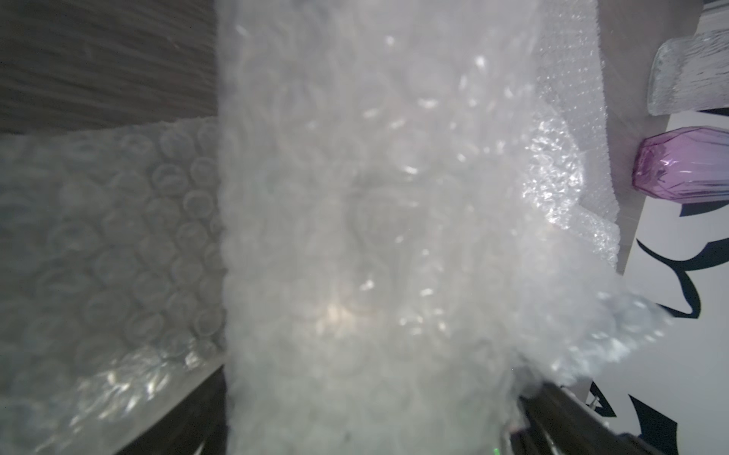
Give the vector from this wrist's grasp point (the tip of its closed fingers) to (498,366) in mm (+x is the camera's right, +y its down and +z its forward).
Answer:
(46, 0, -3)

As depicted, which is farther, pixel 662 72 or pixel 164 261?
pixel 662 72

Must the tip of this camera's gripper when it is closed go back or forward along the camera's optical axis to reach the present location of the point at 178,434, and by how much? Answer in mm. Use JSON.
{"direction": "back", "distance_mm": 32}

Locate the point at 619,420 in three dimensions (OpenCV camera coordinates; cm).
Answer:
(45.5, 34.7, 46.6)

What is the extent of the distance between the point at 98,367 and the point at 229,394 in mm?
41

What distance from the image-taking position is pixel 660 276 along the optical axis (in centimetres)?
44.6

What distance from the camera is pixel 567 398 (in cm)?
6.9

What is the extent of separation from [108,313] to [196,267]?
2.6 cm

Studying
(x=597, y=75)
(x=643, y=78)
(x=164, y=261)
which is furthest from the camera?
(x=643, y=78)

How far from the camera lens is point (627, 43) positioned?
0.258 m

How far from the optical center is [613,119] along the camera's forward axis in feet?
0.907

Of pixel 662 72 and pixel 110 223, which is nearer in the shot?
pixel 110 223

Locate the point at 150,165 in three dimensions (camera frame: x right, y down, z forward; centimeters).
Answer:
(-6.7, -1.5, 7.7)

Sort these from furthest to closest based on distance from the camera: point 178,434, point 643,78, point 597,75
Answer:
point 643,78 > point 597,75 > point 178,434

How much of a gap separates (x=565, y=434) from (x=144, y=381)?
0.128m

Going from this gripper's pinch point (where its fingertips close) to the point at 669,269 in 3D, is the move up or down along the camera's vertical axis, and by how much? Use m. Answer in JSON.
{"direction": "down", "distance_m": 0.032}

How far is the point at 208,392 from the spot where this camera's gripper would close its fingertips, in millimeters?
52

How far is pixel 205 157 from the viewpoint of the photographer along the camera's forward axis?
0.276 ft

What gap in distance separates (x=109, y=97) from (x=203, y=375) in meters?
0.090

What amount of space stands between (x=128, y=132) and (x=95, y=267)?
39 millimetres

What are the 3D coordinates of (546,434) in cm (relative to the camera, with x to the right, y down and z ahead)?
(5.5, 6.4, 8.0)

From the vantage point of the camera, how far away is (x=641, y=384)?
44.9 cm

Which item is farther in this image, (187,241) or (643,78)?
(643,78)

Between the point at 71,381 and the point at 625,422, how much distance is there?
0.734m

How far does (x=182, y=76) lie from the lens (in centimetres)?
7.7

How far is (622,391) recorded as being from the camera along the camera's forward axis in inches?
18.40

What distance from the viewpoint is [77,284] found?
74 mm
